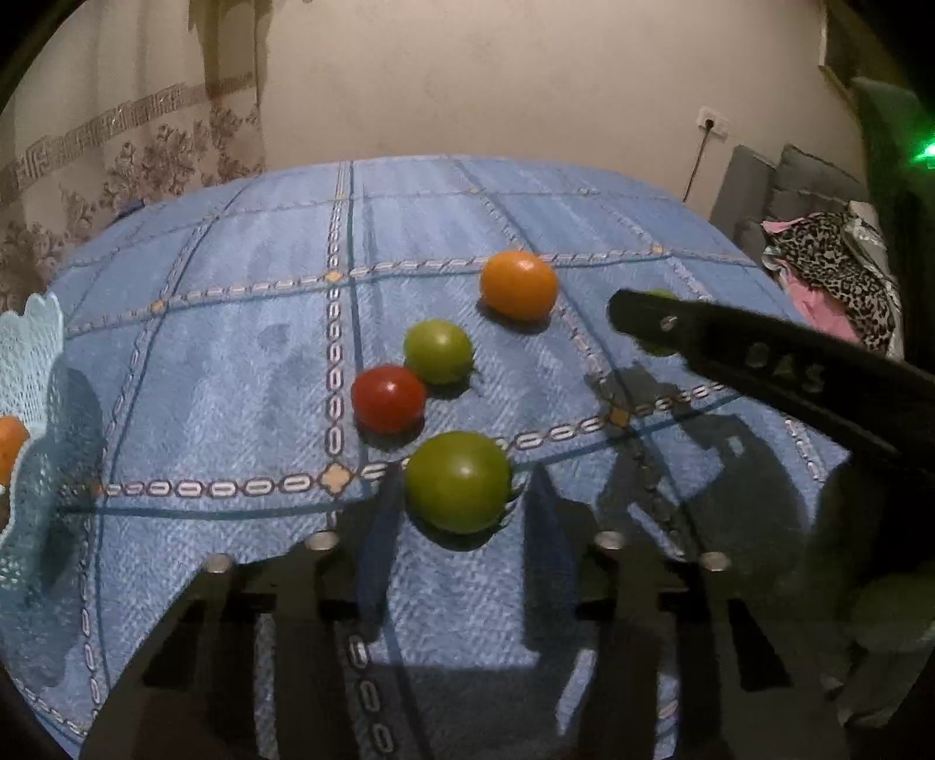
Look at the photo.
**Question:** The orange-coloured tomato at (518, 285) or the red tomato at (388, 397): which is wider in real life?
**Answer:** The orange-coloured tomato.

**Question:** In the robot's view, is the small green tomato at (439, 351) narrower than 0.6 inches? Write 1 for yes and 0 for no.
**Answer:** 0

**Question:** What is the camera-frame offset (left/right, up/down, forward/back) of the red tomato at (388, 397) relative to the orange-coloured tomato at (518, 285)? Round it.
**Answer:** 2 inches to the left / 2 inches down / 2 inches back.

